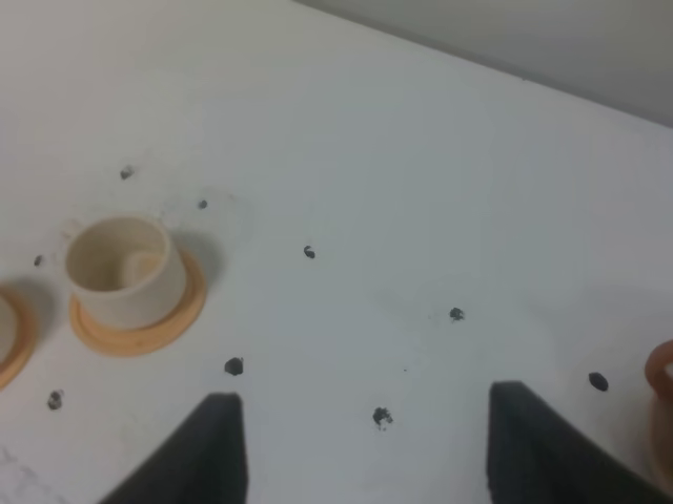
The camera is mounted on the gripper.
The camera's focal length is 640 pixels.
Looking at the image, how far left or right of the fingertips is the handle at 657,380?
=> right: 14.9 centimeters
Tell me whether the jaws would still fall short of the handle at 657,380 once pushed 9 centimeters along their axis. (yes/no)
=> yes
